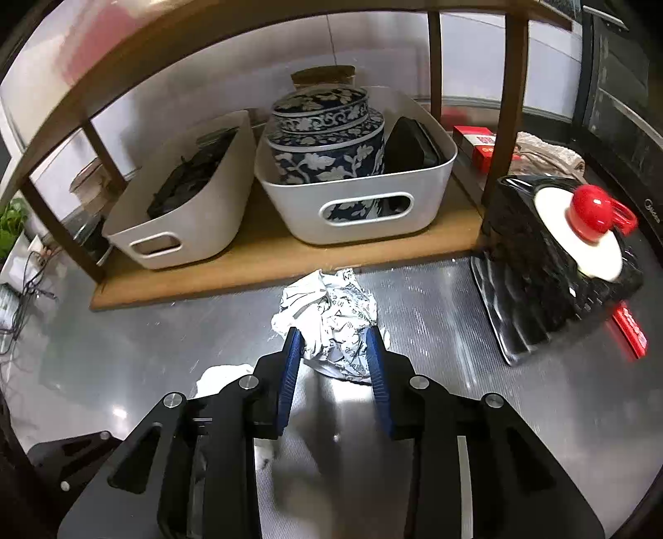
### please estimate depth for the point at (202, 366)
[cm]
16.2

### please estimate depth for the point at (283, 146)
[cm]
14.1

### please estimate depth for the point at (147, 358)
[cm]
16.9

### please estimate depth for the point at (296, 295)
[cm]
12.5

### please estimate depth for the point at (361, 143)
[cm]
13.8

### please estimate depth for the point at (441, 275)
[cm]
17.7

